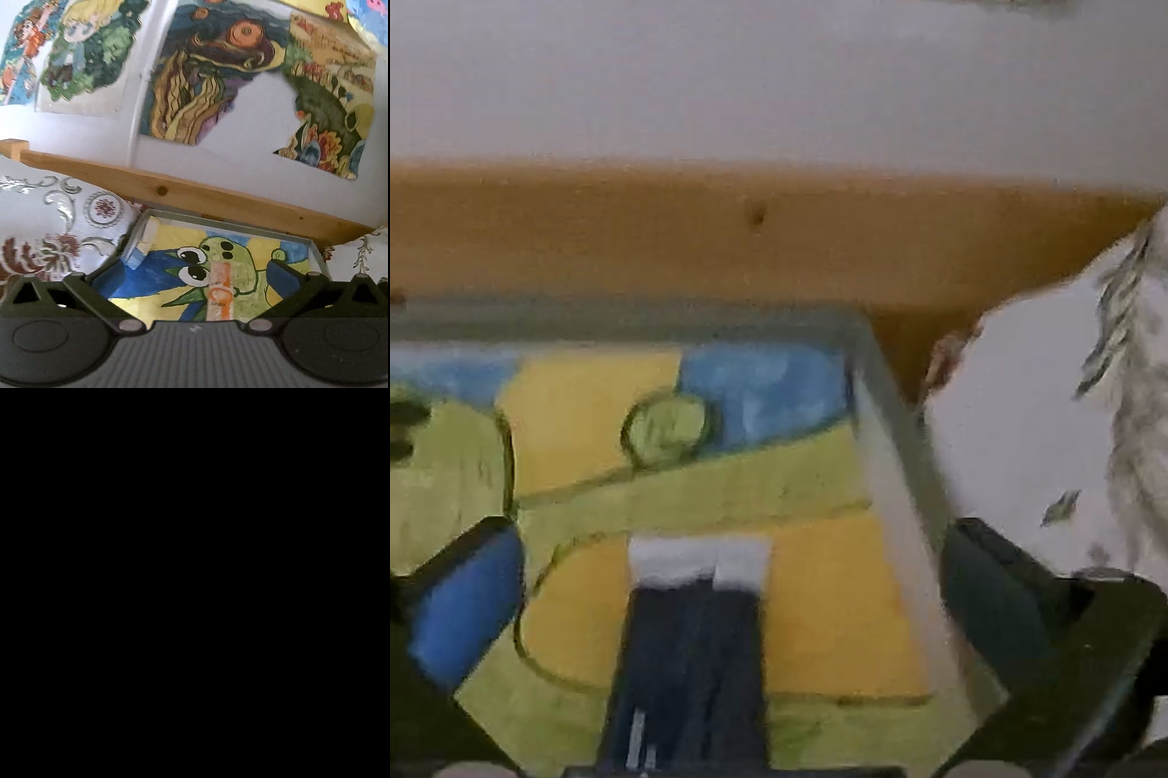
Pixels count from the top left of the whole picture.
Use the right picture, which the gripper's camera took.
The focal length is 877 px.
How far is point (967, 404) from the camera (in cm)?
27.7
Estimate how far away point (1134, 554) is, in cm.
20.6
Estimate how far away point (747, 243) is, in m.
0.349
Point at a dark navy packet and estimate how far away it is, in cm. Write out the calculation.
Position in the image: (690, 670)
Endpoints: (620, 653), (762, 653)
Size in pixels = 762 - 620 = 142 px
True size ≈ 3.5 cm
Depth = focal length * true size / size in pixels = 877 * 3.5 / 142 = 21.6 cm
